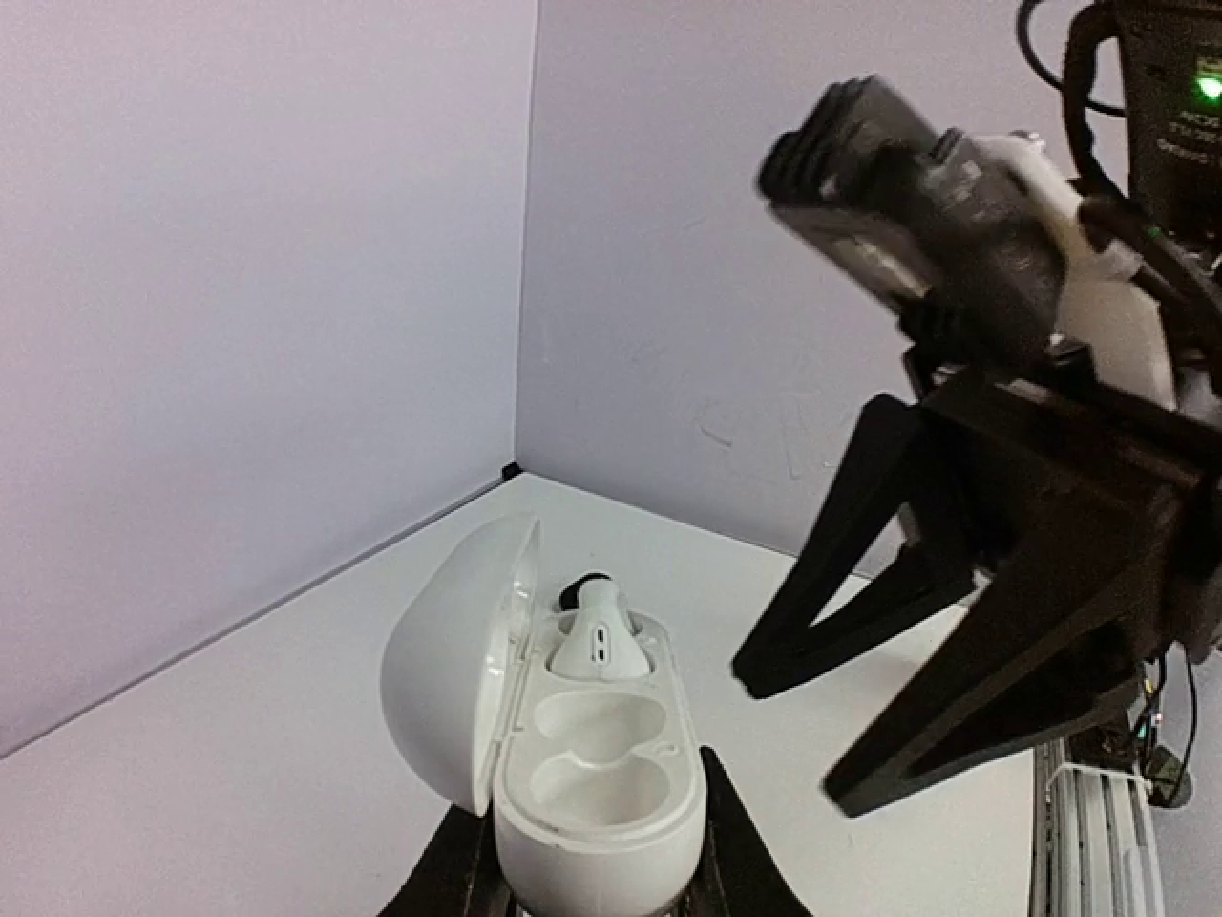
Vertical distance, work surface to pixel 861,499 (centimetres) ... 32.6
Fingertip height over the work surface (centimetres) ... 30.6
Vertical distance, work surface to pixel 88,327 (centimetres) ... 30.5
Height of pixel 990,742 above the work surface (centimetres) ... 29.3
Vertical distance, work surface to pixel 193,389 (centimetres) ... 23.1
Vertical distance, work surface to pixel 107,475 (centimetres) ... 18.3
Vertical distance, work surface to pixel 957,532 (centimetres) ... 31.4
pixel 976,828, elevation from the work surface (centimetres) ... 0.0
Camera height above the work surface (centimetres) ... 38.9
